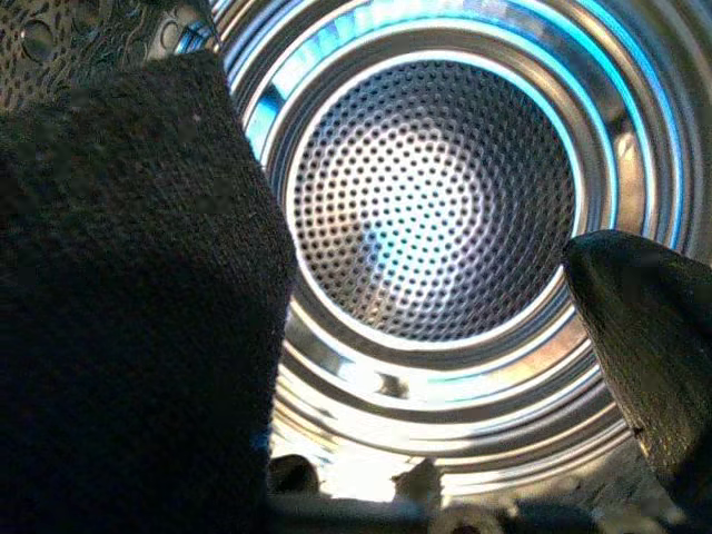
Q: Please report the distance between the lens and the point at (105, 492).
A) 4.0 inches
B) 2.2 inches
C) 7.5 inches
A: B
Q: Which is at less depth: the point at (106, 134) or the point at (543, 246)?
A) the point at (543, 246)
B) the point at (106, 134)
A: B
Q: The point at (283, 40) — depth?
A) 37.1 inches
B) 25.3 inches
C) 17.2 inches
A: C
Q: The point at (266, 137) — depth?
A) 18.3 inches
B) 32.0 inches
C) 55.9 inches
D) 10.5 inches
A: A
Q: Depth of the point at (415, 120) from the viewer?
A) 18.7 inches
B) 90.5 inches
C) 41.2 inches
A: A
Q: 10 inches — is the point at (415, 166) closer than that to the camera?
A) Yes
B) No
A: B
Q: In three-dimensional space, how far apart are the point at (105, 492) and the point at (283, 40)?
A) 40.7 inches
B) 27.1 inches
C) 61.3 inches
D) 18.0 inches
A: D
